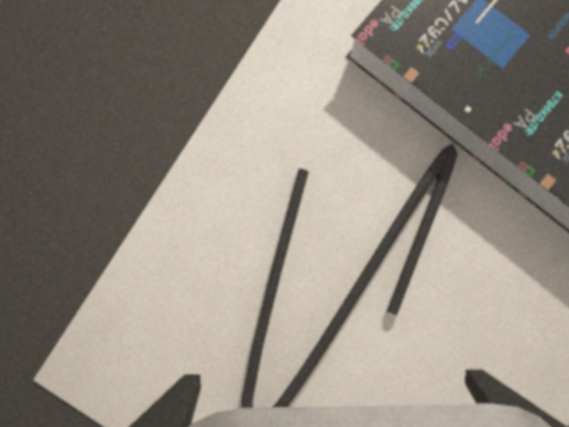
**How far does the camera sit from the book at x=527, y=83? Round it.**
25 cm

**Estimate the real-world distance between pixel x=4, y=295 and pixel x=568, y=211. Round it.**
30 cm

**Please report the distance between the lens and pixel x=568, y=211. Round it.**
25 cm

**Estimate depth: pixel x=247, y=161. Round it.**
27 cm

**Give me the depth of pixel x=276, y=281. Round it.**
26 cm

